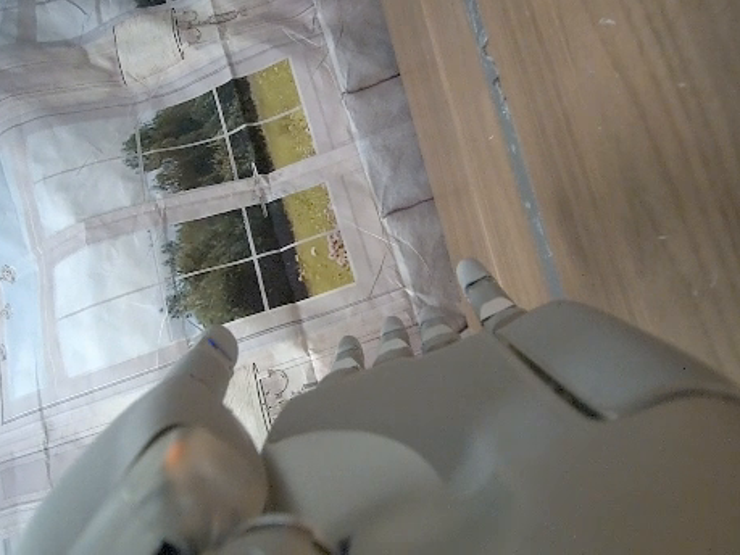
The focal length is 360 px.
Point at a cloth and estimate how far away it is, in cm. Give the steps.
Pixel: (378, 105)
Edge pixels: (371, 88), (407, 205)
Size in pixels = √((407 - 371)² + (205 - 88)²) = 122 px
Actual size ≈ 17.4 cm
Depth = focal length × actual size / size in pixels = 360 × 17.4 / 122 = 51.3 cm
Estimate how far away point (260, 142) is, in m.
0.55
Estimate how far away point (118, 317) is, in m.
0.48
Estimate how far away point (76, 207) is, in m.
0.50
